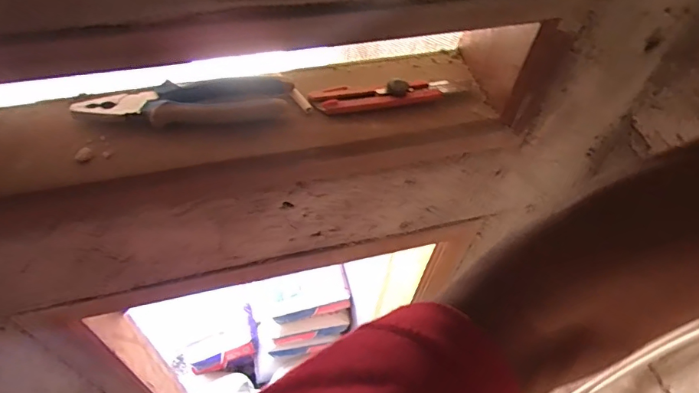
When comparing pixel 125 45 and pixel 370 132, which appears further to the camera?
pixel 370 132

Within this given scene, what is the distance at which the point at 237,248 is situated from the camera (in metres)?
0.56

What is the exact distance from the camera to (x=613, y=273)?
0.19 m

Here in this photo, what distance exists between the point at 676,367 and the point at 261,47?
1.897ft

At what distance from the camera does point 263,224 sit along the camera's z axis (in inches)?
21.31

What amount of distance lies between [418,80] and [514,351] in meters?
0.38

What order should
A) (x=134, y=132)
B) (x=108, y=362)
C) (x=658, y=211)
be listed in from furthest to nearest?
(x=108, y=362) → (x=134, y=132) → (x=658, y=211)

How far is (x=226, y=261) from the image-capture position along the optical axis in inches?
22.65

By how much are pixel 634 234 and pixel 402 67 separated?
1.283ft

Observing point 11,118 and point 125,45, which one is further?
point 11,118

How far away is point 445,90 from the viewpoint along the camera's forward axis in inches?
20.26

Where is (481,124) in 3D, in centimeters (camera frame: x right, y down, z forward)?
(13.7, -7.5, 50.6)

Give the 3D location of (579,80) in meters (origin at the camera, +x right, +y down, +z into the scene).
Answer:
(0.229, -0.116, 0.485)

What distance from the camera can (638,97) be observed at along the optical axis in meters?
0.53

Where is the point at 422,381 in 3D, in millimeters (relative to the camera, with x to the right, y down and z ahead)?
(27, 69, 178)

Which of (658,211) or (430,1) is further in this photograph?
(430,1)

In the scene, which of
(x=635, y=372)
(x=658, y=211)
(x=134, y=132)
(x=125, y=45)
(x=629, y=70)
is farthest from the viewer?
(x=635, y=372)

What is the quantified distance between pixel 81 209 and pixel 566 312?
42.0 cm

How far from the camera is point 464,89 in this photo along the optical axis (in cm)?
52.1

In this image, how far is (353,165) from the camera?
1.662 ft

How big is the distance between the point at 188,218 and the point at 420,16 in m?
0.30

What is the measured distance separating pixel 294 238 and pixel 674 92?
1.433ft

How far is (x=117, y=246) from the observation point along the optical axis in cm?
50.1
